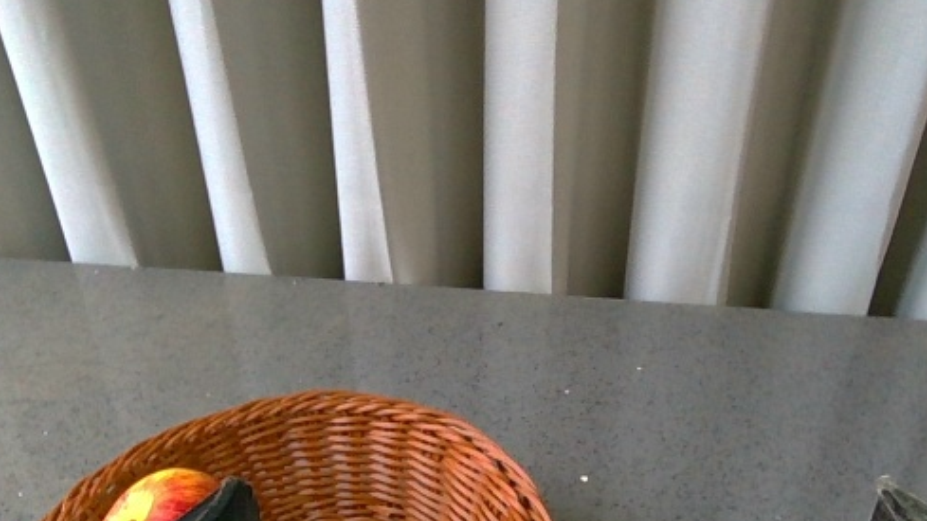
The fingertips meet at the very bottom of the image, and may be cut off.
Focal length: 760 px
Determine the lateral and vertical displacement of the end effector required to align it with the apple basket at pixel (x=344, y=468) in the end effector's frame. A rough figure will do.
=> 9 cm left, 20 cm down
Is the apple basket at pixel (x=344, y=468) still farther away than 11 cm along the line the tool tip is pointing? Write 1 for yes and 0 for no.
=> 1
